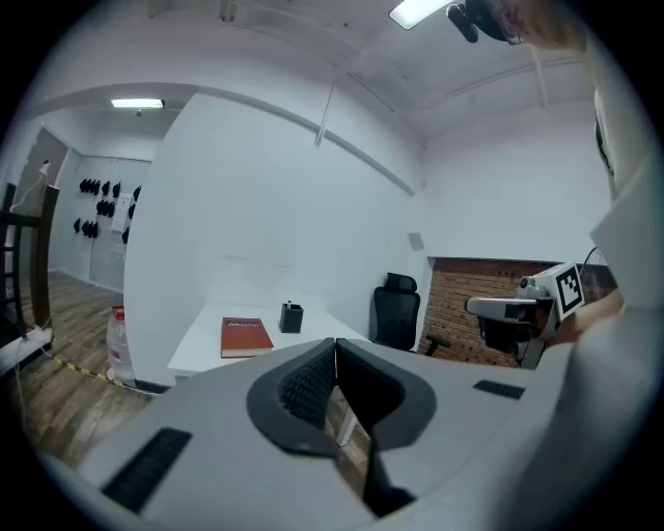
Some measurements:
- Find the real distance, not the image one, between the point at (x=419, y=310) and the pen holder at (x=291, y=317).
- 152.5 centimeters
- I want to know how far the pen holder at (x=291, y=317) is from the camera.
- 66.4 centimeters
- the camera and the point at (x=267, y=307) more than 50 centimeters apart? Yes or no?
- yes
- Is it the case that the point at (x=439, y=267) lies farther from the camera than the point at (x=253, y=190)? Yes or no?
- yes
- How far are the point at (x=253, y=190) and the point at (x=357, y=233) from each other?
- 82.0 centimeters
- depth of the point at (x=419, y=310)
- 159.9 centimeters
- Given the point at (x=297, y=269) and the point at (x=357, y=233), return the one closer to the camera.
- the point at (x=297, y=269)
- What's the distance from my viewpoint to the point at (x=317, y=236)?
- 107.5 centimeters
